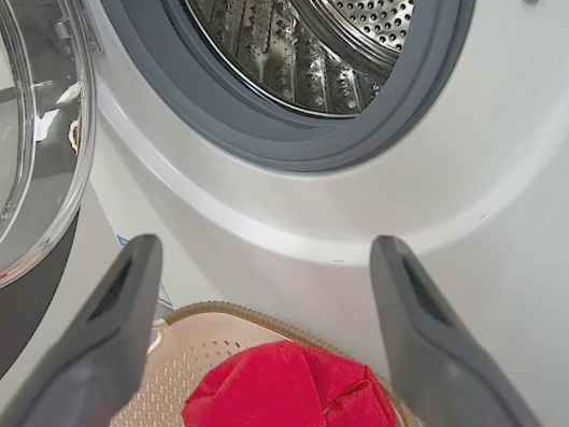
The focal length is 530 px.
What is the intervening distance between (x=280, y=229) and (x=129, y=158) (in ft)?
0.62

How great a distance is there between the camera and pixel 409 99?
0.34m

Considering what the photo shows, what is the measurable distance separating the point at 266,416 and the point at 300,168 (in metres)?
0.20

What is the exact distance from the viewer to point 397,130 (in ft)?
1.18

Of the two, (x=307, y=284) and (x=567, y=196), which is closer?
(x=567, y=196)

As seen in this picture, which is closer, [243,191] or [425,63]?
[425,63]

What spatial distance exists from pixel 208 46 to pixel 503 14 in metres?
0.32

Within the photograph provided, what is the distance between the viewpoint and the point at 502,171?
0.33 meters

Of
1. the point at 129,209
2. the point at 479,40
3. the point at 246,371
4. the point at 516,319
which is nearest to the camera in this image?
the point at 479,40

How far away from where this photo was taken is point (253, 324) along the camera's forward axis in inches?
21.36

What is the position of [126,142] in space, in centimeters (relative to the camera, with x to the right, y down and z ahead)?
(-16.7, -7.4, 54.5)

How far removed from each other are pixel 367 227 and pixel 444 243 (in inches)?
3.14

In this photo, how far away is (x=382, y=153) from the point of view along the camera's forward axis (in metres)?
0.39

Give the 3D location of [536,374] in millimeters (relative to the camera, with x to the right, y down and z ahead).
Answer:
(174, 111, 387)

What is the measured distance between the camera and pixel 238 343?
571 mm

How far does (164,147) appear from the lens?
53.8cm

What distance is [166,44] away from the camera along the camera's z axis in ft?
1.59

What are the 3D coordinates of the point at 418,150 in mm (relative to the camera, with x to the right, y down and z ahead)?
(91, -43, 364)

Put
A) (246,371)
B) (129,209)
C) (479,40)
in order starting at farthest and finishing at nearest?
1. (129,209)
2. (246,371)
3. (479,40)

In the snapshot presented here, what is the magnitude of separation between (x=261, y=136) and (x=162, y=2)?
0.557 feet

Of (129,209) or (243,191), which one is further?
(129,209)

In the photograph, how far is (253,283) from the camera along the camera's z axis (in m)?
0.55

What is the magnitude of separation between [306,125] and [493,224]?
0.603 ft
